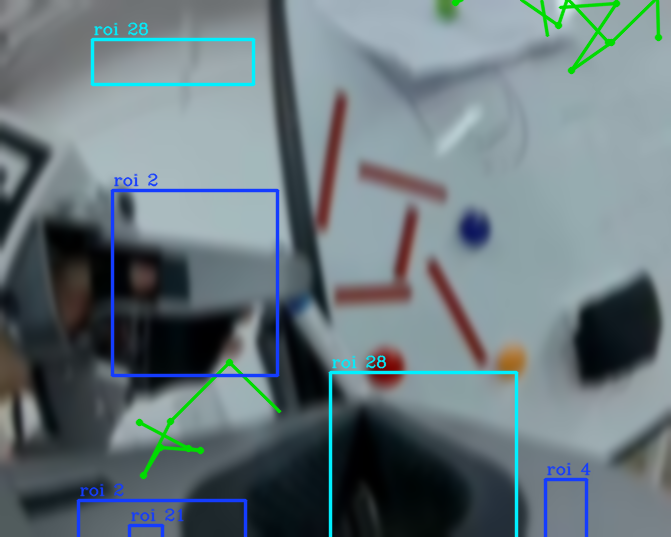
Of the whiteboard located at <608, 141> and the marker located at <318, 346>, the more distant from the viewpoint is the whiteboard.
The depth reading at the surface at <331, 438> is 83 mm.
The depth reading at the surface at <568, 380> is 222 mm.
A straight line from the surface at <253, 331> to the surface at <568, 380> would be 1077 mm long.
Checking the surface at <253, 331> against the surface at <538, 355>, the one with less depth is the surface at <538, 355>.
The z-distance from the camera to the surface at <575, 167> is 231 mm.
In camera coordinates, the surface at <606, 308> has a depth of 189 mm.
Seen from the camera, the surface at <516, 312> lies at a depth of 227 mm.
